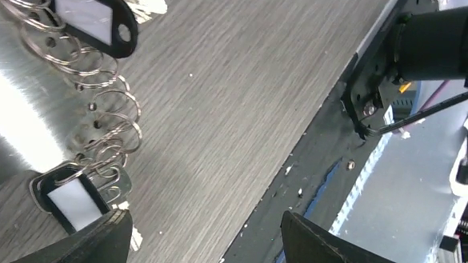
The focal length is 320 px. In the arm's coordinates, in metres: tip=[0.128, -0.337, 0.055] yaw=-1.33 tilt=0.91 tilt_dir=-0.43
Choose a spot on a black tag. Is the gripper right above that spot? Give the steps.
Black tag: at (95, 14)
Spot straight below the gripper: (160, 196)
Error right in the picture ≈ -0.043 m
Error up in the picture ≈ 0.083 m
Picture right, in the arm's axes = (cos(yaw), sin(yaw)) = (cos(-1.33), sin(-1.33)) = (0.238, -0.971)
Picture up, in the arm's axes = (-sin(yaw), cos(yaw)) = (0.971, 0.238)
Move = error right × picture right + error up × picture up = -0.043 × (0.238, -0.971) + 0.083 × (0.971, 0.238) = (0.070, 0.062) m
New position = tip + move = (0.128, -0.337) + (0.070, 0.062) = (0.198, -0.275) m
Length of the move = √(0.070² + 0.062²) = 0.094 m
Lined up (within 0.02 m)? 0.094 ≥ 0.02, so no
